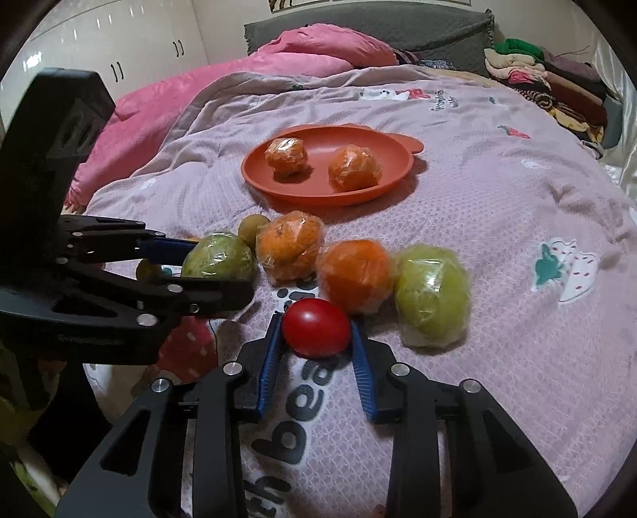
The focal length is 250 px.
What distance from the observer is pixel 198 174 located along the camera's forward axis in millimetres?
272

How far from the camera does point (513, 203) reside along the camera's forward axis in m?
0.136

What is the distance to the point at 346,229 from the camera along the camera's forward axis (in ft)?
0.523

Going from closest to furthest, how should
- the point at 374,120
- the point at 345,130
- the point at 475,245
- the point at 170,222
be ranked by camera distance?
the point at 475,245, the point at 170,222, the point at 345,130, the point at 374,120

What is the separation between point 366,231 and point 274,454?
13.6 centimetres

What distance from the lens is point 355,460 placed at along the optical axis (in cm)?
7.4

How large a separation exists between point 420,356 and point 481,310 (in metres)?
0.042

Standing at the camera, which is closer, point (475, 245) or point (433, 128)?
point (475, 245)

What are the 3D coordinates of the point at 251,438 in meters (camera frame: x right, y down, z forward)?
(-0.028, 0.077, 0.084)

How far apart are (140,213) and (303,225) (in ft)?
0.680

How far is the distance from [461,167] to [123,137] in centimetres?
56.0

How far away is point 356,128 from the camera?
0.757 ft

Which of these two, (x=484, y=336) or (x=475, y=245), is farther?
(x=475, y=245)

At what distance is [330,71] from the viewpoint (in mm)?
593

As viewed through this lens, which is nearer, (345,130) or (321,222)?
(321,222)

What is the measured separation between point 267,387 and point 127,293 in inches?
2.65

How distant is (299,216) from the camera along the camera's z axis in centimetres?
14.3

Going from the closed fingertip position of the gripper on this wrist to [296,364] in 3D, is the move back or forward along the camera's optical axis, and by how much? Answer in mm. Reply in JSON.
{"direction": "back", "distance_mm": 22}

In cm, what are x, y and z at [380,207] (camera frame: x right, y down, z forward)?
(4.5, -3.8, 16.4)

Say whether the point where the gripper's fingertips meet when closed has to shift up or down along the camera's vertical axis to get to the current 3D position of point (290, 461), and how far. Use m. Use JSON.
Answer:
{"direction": "down", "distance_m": 0.047}

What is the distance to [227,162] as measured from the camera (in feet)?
0.877

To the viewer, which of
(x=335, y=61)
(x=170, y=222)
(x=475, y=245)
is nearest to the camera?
(x=475, y=245)

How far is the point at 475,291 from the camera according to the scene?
0.110 m

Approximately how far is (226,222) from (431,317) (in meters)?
0.166

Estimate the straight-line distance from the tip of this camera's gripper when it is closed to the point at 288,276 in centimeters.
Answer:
3.5

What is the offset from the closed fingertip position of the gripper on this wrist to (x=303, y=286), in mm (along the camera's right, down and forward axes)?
(-8, -22, 14)

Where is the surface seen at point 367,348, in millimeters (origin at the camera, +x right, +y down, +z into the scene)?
(21, 34, 92)
